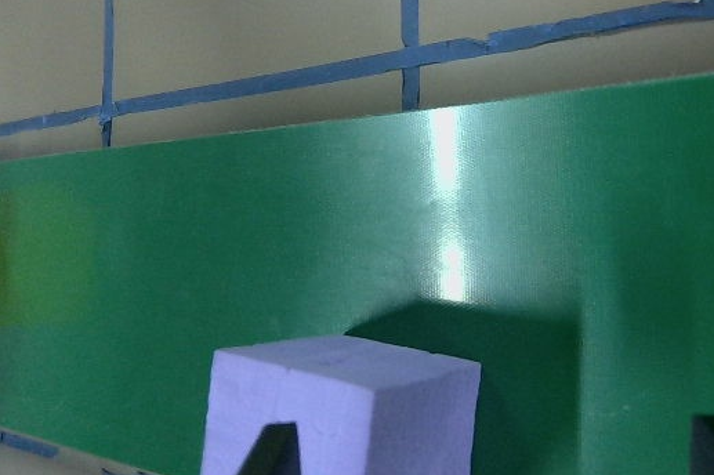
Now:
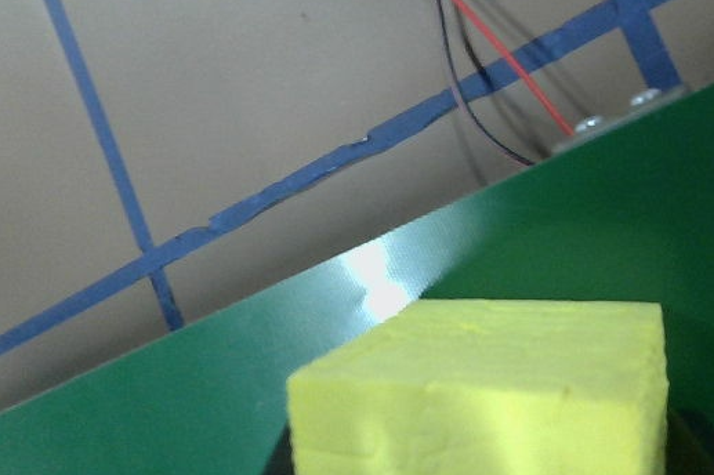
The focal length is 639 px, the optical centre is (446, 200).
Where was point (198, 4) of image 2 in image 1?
out of view
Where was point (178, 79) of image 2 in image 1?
out of view
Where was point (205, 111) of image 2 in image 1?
out of view
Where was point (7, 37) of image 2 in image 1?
out of view
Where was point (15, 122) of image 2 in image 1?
out of view
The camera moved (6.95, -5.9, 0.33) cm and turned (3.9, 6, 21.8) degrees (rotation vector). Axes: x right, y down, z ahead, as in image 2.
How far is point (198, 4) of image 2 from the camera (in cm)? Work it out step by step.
In image 1: out of view, so can't triangulate
Estimated depth ≈ 27.5 cm
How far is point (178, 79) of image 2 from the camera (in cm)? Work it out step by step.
In image 1: out of view, so can't triangulate
Estimated depth ≈ 28.3 cm
